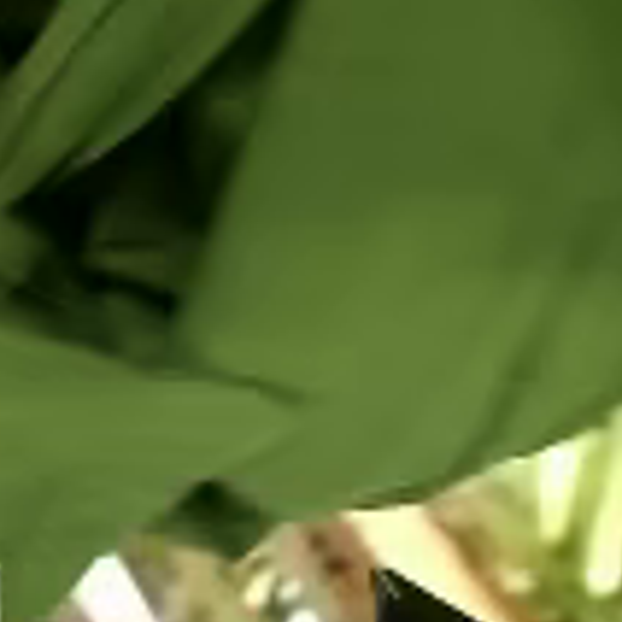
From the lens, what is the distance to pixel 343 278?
0.196 meters

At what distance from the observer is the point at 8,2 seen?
229 millimetres

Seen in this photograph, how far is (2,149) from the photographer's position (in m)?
0.196

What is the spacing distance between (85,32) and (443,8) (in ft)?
0.161

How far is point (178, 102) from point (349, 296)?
0.126 feet

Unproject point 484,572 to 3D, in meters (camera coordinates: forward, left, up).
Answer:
(0.318, -0.041, -0.062)

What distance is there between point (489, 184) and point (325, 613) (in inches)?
6.21

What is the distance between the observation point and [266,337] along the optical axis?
7.72 inches

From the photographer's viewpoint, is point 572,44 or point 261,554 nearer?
point 572,44

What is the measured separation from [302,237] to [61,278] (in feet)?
0.134

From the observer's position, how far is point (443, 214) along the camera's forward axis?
197 mm

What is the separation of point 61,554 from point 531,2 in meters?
0.111

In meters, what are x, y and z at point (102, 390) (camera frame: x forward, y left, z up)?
(0.193, 0.030, -0.011)

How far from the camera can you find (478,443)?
21.4 centimetres

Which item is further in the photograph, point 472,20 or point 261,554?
point 261,554

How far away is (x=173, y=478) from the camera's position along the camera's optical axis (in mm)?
205

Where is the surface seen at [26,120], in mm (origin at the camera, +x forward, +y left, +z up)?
(193, 41, 27)

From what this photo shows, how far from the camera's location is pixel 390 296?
19.9cm

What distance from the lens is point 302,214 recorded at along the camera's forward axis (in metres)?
0.192

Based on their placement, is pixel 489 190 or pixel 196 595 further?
pixel 196 595
